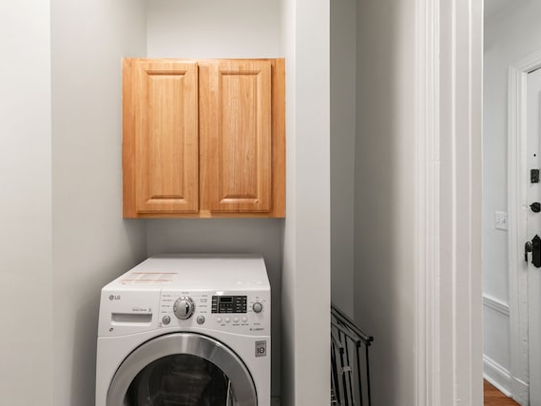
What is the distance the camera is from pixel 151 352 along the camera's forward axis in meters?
1.09

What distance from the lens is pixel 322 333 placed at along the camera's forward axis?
1159 millimetres

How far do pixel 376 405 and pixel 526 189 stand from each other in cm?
167

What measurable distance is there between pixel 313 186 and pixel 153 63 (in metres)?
1.01

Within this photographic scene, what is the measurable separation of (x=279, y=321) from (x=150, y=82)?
1.48m

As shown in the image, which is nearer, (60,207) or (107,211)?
(60,207)

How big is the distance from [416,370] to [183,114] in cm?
144

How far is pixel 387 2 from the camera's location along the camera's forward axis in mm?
1430

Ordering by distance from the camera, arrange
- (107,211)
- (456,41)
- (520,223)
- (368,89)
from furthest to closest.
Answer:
1. (520,223)
2. (368,89)
3. (107,211)
4. (456,41)

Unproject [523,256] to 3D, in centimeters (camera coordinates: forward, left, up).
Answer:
(210, -166, -35)

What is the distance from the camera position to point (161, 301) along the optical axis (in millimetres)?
1125

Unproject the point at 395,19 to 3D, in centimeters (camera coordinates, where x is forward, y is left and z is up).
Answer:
(133, -52, 78)

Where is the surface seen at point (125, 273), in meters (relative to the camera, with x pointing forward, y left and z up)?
(1.43, 0.68, -0.33)

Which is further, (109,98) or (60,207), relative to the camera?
(109,98)

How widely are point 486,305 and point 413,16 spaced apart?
2326mm

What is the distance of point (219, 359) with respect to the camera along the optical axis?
110 cm

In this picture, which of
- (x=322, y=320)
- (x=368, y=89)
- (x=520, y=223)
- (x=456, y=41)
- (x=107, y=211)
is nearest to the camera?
(x=456, y=41)

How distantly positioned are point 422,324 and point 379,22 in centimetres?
136

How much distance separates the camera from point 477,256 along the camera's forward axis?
0.99 m

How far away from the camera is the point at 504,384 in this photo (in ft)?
7.44

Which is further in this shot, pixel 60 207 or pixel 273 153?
pixel 273 153

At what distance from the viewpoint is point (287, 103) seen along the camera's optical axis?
1.45 m

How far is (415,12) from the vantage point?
1.11m
